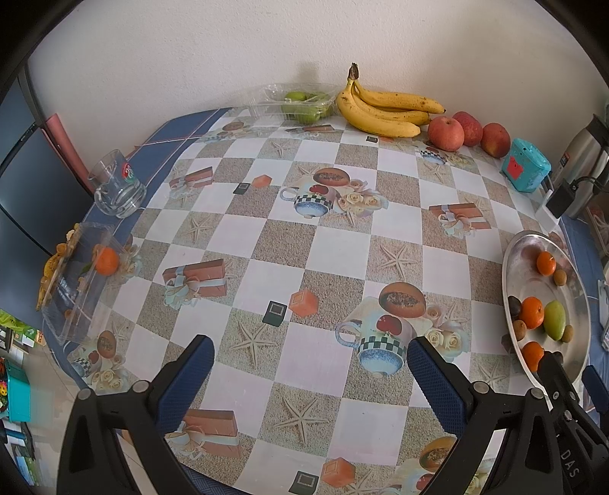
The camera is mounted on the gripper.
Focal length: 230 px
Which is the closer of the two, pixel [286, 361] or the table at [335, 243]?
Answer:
Pixel [286, 361].
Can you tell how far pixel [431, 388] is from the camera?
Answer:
0.079 meters.
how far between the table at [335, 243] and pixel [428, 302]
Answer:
0.126 meters.
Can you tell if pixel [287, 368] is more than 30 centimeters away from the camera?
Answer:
No.
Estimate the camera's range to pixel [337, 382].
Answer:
0.200 meters.
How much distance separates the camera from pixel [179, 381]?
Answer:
0.070 meters.
